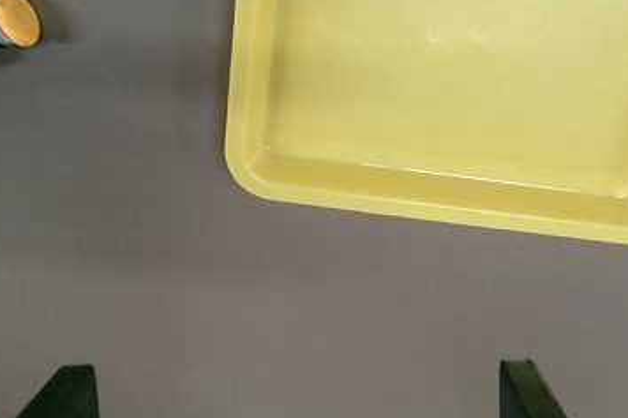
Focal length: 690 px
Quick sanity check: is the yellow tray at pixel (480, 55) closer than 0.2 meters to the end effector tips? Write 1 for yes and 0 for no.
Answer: 0
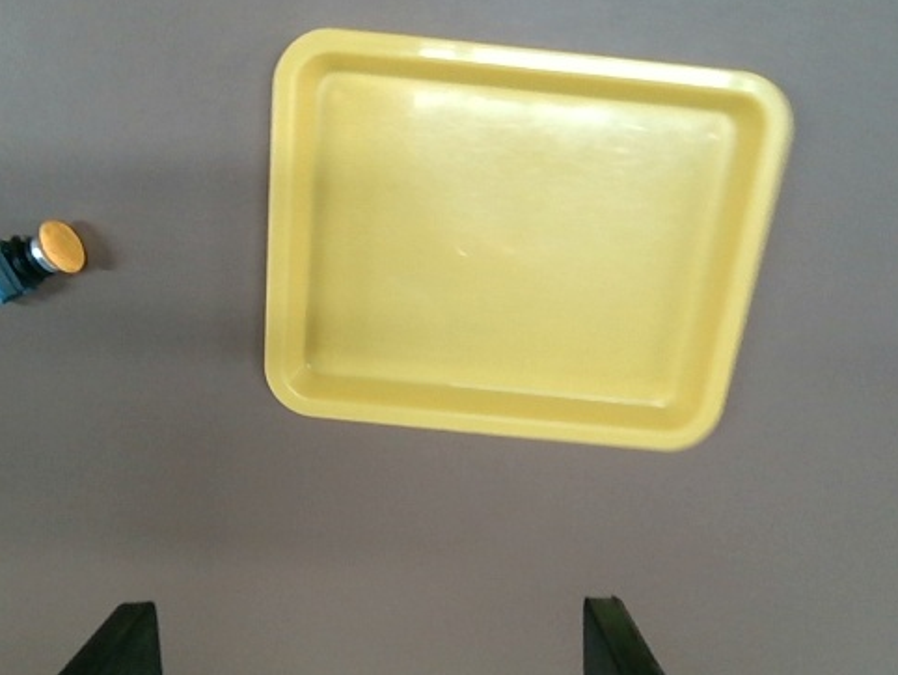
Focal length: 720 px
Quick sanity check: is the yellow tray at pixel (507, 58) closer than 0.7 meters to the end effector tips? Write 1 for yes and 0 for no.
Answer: 1
